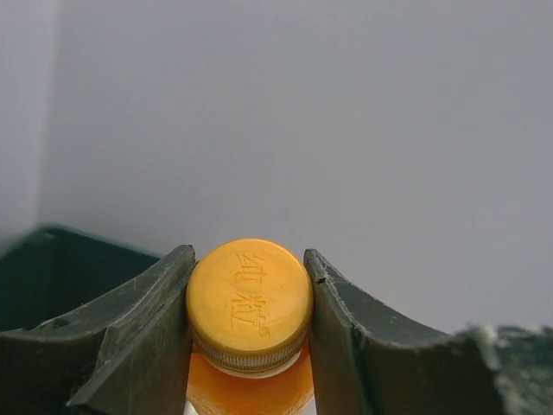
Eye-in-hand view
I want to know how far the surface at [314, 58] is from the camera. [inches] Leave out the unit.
19.8
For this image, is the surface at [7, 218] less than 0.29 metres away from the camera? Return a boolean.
false
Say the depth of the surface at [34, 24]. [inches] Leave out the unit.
17.3
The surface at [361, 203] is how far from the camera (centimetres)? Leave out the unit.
58.3
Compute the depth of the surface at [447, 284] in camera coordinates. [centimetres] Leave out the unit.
64.2
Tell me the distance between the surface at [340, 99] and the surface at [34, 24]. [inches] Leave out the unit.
15.6
